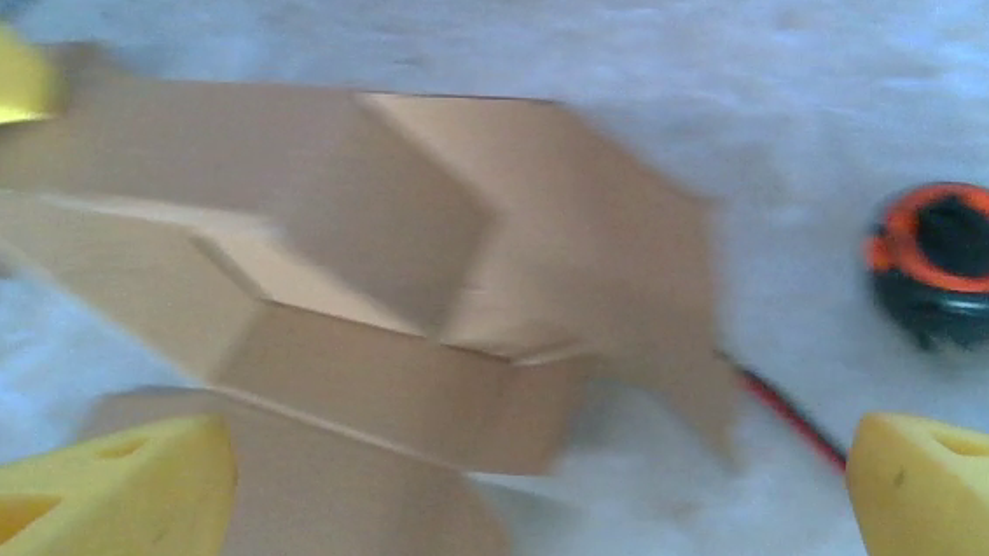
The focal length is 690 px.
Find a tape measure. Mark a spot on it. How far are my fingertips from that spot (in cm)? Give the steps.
Where the fingertips would meet: pixel (543, 449), depth ≈ 9.3 cm
Tape measure: pixel (956, 261), depth ≈ 23.0 cm
Forward = object depth − fingertip depth = 23.0 − 9.3 = 13.7 cm
Right of the fingertips ≈ 14.0 cm
Down from the fingertips ≈ -1.1 cm
Straight-line distance = √(forward² + right² + down²) = √(13.7² + 14.0² + (-1.1)²) = 19.6 cm
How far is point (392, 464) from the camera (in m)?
0.276
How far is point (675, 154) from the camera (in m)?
0.337
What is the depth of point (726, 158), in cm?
32.7
